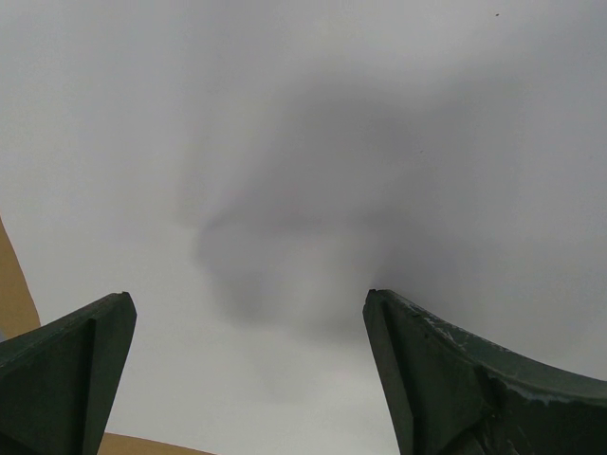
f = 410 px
Operator: Check which of the point at <467, 73> and the point at <68, 376> is farther from the camera. Reply in plain English.
Robot: The more distant is the point at <467, 73>.
Operator: Give me the range from the camera to the point at <506, 135>. Reply in plain English.
Robot: Estimated at 12.7 cm.
Operator: The point at <385, 73> and the point at <75, 284>: which of them is farther from the lens? Reply in plain English.
Robot: Farther: the point at <75, 284>
